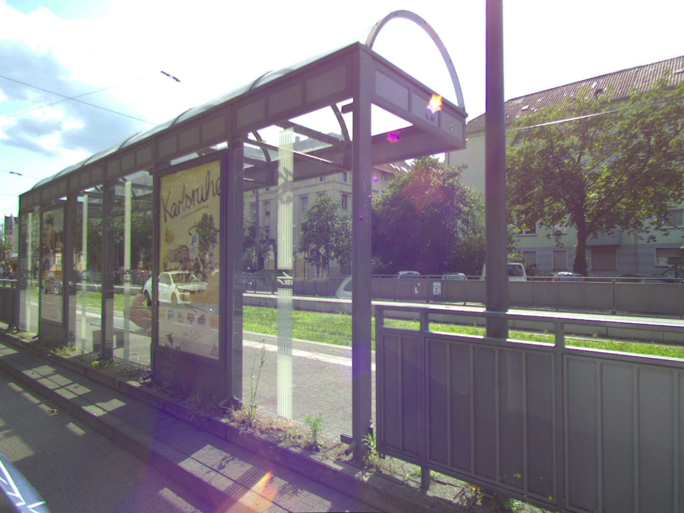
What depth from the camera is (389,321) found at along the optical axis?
11812 millimetres

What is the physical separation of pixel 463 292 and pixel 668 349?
22.7 feet

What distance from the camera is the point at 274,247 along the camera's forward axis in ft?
10.2

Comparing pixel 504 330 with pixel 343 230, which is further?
pixel 504 330

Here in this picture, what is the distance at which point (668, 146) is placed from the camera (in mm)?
20708

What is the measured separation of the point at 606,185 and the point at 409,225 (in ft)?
36.8

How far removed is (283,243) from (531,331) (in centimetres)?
877

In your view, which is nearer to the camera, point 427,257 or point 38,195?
point 38,195

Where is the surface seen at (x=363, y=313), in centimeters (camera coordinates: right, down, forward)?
(70, 180, 1399)

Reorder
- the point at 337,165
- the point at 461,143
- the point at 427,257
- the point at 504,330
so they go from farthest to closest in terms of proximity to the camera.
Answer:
1. the point at 427,257
2. the point at 504,330
3. the point at 337,165
4. the point at 461,143

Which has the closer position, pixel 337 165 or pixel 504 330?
pixel 337 165

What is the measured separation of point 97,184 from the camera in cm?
543

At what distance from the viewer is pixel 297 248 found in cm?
312

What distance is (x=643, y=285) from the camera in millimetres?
11112

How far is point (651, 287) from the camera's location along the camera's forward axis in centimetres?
1101

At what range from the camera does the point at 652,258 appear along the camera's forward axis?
3173 cm

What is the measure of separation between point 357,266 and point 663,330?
9142mm

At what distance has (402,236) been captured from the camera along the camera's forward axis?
2979 cm

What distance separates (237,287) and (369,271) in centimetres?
137

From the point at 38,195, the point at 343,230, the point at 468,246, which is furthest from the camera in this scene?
the point at 468,246

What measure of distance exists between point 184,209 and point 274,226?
1.36 meters

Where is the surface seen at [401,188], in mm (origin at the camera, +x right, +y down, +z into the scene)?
(3943, -4378, 28429)

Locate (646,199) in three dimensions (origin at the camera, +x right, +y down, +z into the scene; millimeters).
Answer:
(16204, -2955, 22750)
